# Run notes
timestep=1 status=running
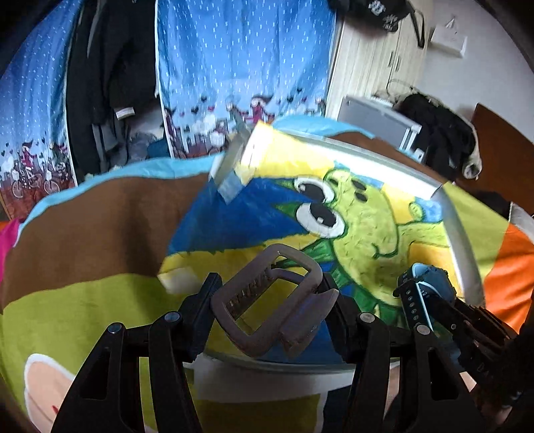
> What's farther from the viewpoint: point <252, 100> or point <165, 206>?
point <252, 100>
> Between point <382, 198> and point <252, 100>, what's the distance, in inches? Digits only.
24.0
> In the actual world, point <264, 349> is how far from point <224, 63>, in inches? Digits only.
30.6
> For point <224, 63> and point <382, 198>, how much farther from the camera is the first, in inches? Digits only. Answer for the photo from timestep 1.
11.3
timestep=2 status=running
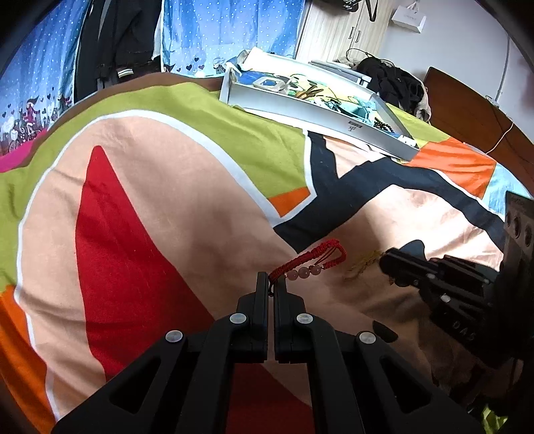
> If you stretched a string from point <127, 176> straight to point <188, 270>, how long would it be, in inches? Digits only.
3.9
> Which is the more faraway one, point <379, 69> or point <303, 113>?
point <379, 69>
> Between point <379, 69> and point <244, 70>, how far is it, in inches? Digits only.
32.0
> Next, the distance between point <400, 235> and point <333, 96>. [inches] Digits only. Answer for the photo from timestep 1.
32.5
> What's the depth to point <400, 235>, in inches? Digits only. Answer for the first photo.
8.5
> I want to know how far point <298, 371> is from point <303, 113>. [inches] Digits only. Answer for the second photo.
11.1
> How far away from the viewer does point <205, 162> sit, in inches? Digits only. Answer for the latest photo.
7.1
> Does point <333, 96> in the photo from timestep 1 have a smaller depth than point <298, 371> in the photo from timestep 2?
nope
